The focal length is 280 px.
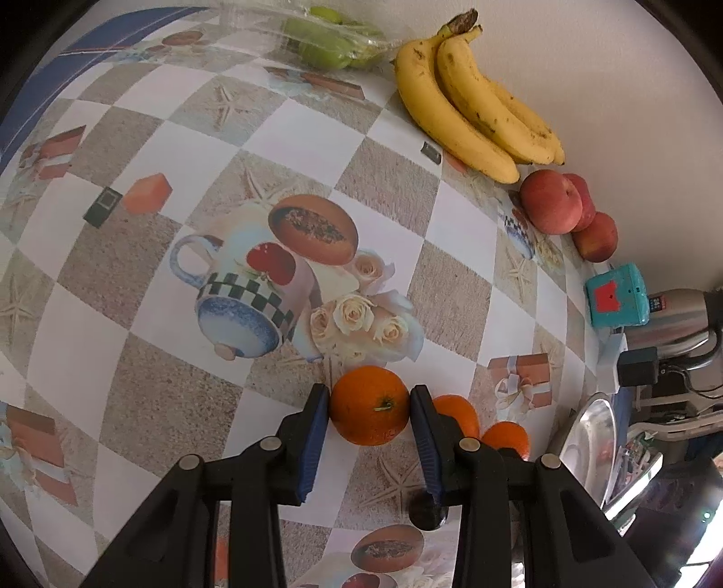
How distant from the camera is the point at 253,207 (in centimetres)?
13.4

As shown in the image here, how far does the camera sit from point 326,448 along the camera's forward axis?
129 millimetres

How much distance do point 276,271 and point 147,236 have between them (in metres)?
0.077

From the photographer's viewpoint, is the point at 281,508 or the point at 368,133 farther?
the point at 368,133

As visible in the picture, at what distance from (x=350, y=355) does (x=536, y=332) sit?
0.577 feet

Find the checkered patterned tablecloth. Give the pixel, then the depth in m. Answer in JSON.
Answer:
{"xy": [289, 136], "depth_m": 0.148}

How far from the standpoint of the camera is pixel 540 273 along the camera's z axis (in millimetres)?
236

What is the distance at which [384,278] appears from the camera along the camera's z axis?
159mm

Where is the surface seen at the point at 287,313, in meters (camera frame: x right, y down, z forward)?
(-0.039, -0.003, 0.134)

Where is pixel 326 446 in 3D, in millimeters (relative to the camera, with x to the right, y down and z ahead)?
(-20, 65, 129)

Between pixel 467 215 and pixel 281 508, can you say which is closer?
pixel 281 508

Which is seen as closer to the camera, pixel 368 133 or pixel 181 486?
pixel 181 486

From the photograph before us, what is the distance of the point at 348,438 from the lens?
11.3 cm

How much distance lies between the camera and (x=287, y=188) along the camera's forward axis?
0.143m

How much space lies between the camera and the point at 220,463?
70mm

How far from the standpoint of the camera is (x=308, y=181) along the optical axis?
14.9cm

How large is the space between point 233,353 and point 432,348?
0.112 metres

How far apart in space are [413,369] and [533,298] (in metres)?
0.149
